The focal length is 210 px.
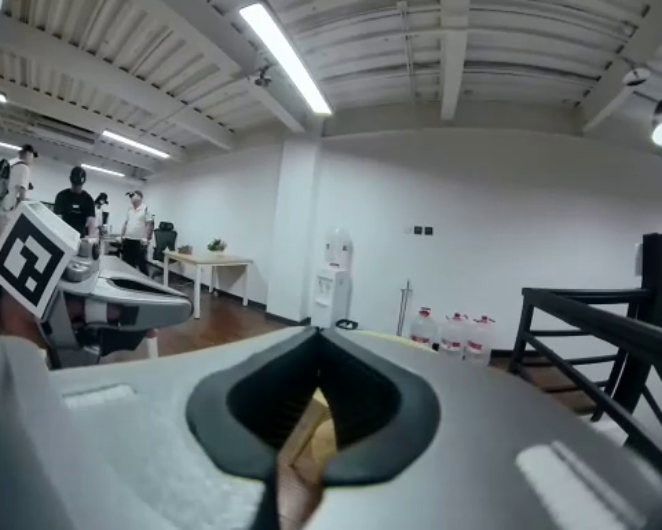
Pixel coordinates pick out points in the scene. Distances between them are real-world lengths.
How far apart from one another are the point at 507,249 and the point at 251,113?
12.345ft

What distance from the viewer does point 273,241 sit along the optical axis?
2.629 meters

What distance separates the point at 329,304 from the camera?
7.461 feet

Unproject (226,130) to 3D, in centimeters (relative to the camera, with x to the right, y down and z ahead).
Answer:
(-180.2, -227.4, 284.0)

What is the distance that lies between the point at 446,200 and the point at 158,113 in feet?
12.498

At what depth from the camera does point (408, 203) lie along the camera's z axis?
7.263 feet

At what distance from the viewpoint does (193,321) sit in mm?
2226

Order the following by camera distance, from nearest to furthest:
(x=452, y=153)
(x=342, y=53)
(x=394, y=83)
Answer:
(x=342, y=53)
(x=394, y=83)
(x=452, y=153)

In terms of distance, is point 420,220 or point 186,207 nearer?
point 420,220

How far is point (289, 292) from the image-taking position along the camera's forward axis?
2589 mm

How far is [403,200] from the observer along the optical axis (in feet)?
7.302

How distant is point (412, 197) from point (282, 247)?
1.668 meters

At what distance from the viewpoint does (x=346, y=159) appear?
94.73 inches

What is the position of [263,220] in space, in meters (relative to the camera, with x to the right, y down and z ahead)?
(-1.000, -0.638, 2.928)

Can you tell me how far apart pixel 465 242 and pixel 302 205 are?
191.8cm

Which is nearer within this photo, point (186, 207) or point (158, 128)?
point (158, 128)

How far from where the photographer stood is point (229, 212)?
3.193 metres

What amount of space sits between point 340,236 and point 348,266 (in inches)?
15.53

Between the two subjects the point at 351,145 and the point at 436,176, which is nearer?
the point at 436,176

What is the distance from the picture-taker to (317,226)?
262.0 cm

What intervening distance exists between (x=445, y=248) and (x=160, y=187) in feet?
20.655

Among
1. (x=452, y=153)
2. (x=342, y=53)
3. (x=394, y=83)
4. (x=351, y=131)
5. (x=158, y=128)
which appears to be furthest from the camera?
(x=158, y=128)

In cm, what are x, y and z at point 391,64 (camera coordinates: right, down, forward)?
(63.7, -191.8, 143.0)
